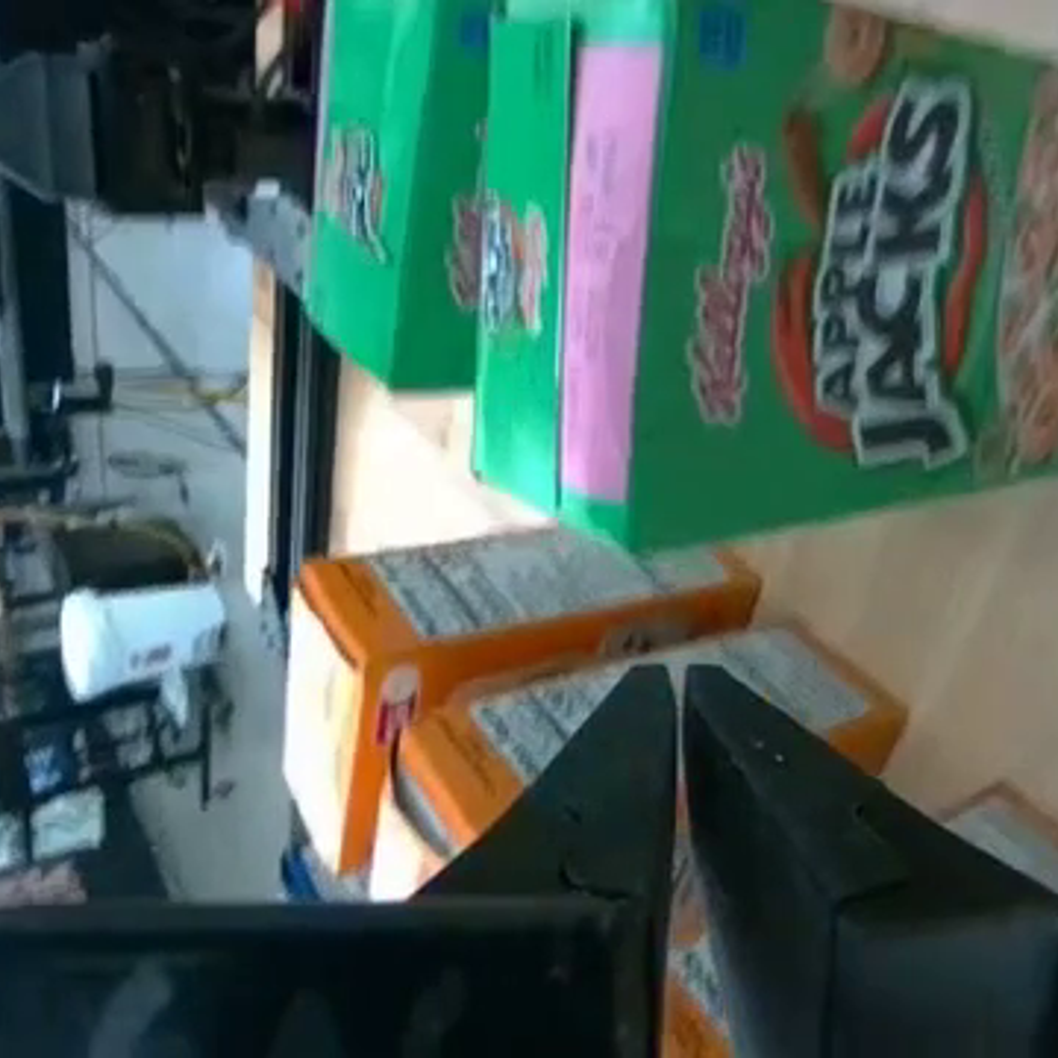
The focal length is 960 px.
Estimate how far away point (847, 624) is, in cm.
24.9
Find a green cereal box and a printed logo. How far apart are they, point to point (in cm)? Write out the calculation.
Green cereal box: pixel (821, 195), depth ≈ 12.3 cm
Printed logo: pixel (721, 280), depth ≈ 12.1 cm
Offset across the image ≈ 1.8 cm
Depth offset = 12.3 - 12.1 = 0.2 cm
Straight-line distance = sqrt(offset across the image^2 + depth offset^2) = sqrt(1.8^2 + 0.2^2) = 1.8 cm
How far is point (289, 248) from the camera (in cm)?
60.0
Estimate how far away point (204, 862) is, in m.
5.126
